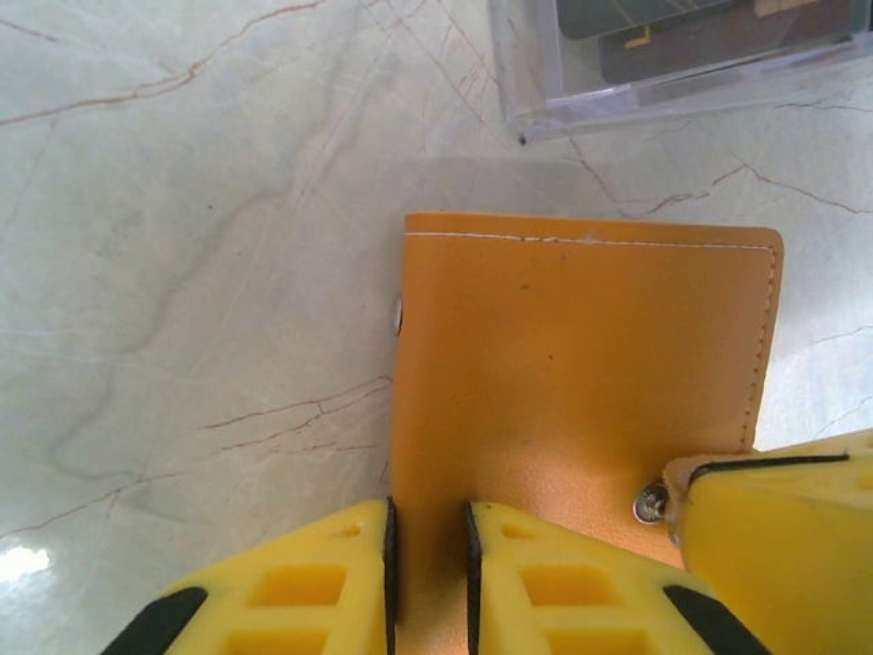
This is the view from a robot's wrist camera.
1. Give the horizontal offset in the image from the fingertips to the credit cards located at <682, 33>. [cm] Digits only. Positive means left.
-4.0
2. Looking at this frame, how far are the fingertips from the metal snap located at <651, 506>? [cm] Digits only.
4.0
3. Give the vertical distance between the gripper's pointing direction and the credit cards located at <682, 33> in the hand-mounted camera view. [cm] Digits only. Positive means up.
7.8
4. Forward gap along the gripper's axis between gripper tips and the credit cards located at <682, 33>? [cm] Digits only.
3.0
